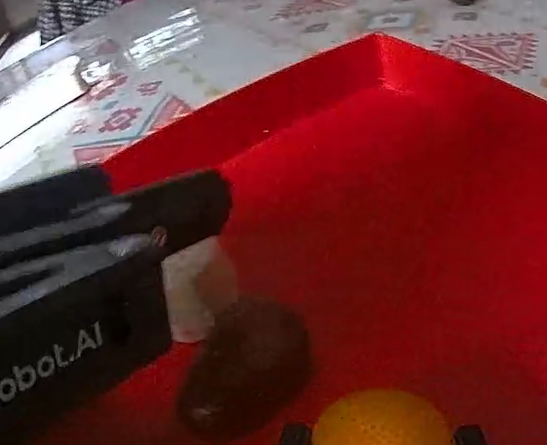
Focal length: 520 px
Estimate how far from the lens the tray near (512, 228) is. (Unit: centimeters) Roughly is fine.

Around 18 cm

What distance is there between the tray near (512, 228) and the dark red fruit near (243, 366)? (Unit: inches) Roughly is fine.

Around 4 in

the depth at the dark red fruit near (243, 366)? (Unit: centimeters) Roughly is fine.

Around 14 cm

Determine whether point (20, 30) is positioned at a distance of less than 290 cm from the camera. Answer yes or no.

No

